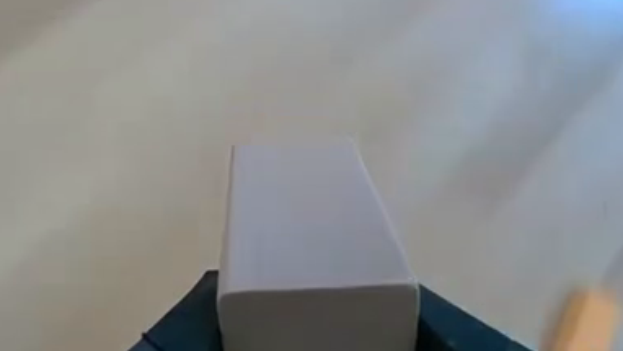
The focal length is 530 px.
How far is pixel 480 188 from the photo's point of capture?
0.391 meters

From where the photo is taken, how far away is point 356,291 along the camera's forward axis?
80mm

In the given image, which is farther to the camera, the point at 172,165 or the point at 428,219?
the point at 428,219

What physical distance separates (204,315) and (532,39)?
425 mm

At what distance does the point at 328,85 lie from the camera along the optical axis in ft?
1.200

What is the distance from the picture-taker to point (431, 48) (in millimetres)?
403

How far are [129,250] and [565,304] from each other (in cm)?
30.9

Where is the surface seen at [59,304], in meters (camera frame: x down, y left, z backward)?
(0.071, 0.139, -0.274)

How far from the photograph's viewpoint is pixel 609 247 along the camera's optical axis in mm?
422

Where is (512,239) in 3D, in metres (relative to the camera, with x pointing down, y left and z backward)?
(0.046, -0.143, -0.392)

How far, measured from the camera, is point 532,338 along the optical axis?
0.379 m

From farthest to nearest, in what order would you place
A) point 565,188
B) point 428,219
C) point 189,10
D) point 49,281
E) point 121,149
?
point 565,188
point 428,219
point 189,10
point 121,149
point 49,281

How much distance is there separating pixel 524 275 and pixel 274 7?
256 mm

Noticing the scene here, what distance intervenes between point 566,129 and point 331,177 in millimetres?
372

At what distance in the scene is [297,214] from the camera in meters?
0.100

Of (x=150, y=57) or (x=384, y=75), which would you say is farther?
(x=384, y=75)

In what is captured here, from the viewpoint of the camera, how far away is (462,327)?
0.265 ft
